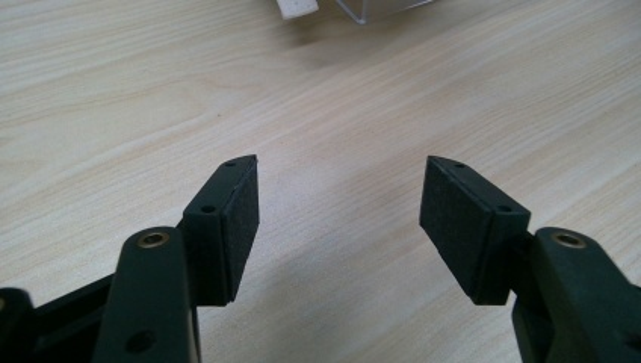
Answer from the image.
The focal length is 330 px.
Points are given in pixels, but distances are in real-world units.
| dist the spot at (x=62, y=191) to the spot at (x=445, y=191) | 15.3 cm. |
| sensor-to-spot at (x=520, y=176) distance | 15.2 cm. |
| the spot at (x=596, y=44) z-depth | 20.2 cm. |
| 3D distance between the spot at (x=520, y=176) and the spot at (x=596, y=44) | 12.4 cm. |
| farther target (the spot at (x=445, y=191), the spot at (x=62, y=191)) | The spot at (x=62, y=191). |
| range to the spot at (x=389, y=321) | 11.7 cm. |
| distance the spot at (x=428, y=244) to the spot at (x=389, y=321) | 3.5 cm. |
